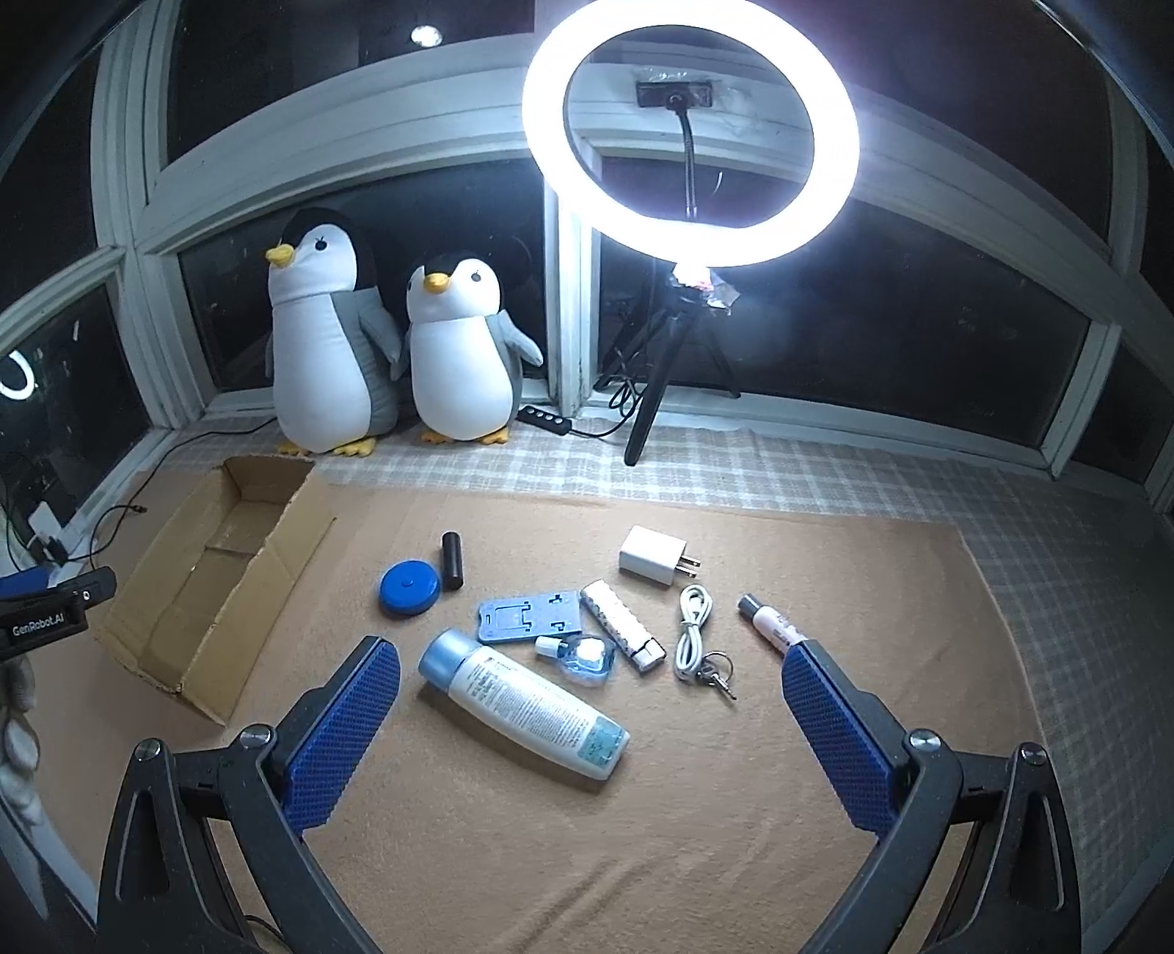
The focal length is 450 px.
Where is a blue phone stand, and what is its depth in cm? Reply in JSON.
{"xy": [529, 618], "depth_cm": 33.0}
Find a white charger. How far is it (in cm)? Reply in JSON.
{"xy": [654, 556], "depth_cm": 35.6}
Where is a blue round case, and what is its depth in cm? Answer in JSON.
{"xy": [409, 588], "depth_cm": 33.9}
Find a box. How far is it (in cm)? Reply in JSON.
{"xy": [272, 580], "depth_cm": 30.9}
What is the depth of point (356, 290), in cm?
41.9
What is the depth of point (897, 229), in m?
0.376
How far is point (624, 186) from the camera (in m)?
0.393
